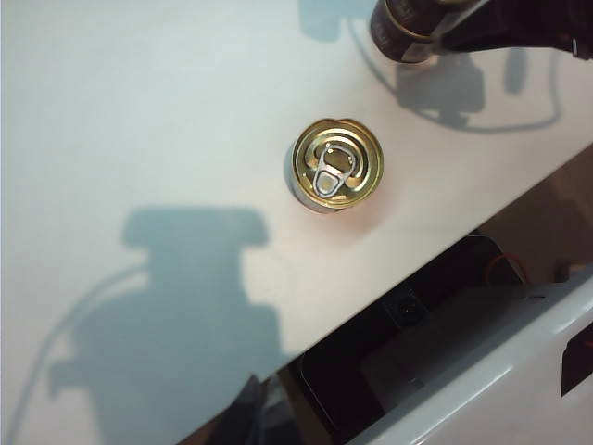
* **the can at (336, 159) left/right of gripper:** right
* **the can at (336, 159) depth (from camera):** 9.7 in
